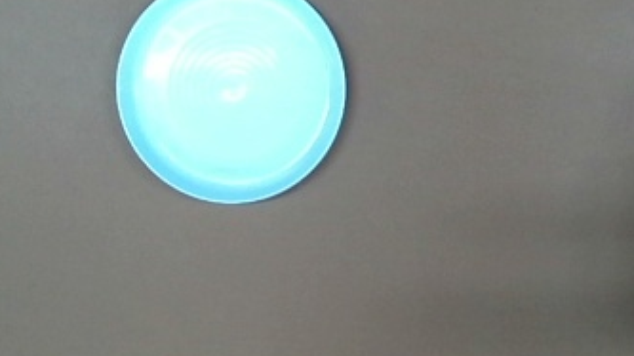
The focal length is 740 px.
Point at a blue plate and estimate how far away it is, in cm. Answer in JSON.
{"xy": [231, 88], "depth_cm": 60.6}
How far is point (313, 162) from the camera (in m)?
0.603
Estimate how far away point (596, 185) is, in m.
0.621
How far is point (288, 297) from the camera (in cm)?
62.7
